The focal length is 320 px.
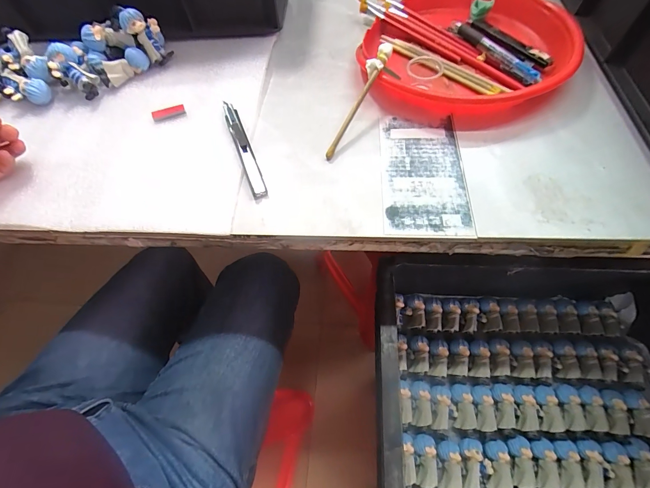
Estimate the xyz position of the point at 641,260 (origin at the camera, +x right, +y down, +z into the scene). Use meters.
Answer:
(0.422, 0.022, 0.423)

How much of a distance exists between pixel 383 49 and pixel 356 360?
83.0 cm

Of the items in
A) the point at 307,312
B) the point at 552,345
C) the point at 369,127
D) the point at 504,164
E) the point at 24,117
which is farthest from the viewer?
the point at 307,312

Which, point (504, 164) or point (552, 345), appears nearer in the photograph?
point (504, 164)

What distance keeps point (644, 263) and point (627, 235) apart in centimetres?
22.8

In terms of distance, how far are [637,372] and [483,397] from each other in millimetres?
218

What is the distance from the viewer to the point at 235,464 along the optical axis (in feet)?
1.20

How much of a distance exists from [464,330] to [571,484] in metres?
0.20

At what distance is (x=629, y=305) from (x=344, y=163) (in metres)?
0.49

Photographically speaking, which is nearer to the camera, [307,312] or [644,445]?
[644,445]

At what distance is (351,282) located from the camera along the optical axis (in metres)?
0.97

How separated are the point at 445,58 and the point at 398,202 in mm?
226

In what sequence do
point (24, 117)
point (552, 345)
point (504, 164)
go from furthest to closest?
point (552, 345) > point (24, 117) > point (504, 164)

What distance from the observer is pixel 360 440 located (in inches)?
33.87

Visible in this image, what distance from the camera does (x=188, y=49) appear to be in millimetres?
445

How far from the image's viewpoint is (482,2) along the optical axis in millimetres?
430

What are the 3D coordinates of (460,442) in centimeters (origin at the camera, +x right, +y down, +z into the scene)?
(17.6, 25.7, 41.1)

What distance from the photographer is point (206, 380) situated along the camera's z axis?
15.41 inches

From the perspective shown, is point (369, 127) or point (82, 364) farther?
point (82, 364)

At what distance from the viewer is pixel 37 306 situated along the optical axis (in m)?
1.18

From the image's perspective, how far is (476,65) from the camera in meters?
0.38

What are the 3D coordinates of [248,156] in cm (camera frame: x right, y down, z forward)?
(-8.1, -9.2, 33.5)

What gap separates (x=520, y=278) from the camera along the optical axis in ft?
1.44
